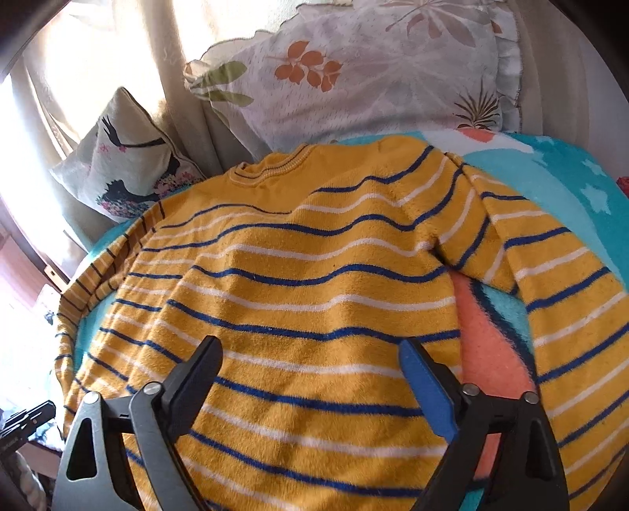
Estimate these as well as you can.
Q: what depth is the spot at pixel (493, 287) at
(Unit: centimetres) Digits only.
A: 12.3
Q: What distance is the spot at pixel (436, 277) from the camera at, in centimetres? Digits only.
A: 13.2
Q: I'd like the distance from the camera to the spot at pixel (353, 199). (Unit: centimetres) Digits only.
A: 18.4
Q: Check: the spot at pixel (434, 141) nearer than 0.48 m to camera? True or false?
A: True.
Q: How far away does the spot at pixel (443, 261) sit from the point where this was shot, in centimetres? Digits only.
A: 14.0
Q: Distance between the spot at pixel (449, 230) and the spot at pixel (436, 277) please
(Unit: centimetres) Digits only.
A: 3.6
